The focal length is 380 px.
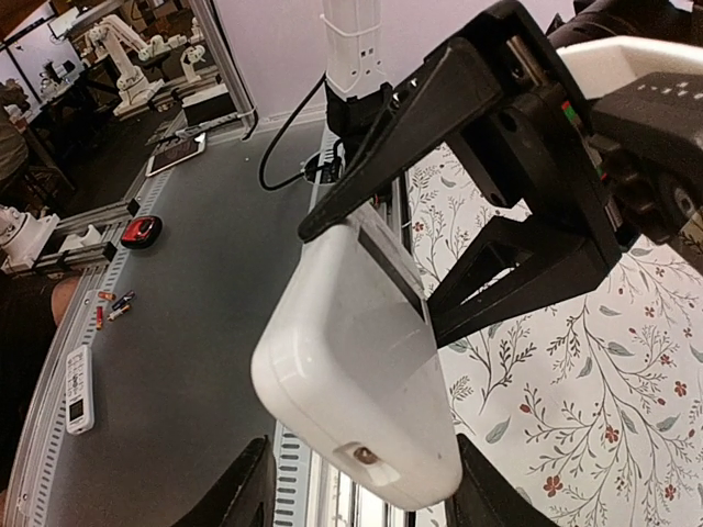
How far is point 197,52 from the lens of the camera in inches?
37.66

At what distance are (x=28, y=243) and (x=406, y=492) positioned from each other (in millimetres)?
925

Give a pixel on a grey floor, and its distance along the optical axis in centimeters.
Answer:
(187, 329), 44.2 centimeters

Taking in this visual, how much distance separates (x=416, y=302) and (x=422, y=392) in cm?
5.0

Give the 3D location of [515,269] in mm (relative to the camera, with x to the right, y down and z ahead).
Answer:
(59, 3, 127)

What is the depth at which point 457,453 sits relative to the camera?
0.075 metres

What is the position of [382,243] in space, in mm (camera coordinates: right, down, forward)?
(11, -7, 136)

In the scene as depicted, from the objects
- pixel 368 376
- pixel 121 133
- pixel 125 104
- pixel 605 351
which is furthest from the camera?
pixel 121 133

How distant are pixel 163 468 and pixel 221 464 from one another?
0.077 meters

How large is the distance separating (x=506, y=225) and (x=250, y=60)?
26.20 inches

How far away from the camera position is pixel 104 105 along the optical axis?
10.405ft

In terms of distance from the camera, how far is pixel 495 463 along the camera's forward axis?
0.279 metres

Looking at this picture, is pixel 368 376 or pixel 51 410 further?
pixel 51 410

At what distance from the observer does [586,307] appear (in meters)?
0.345

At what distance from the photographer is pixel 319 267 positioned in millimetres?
84

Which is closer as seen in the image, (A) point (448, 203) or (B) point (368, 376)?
(B) point (368, 376)

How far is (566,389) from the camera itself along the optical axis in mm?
301

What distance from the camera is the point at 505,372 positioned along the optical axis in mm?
328
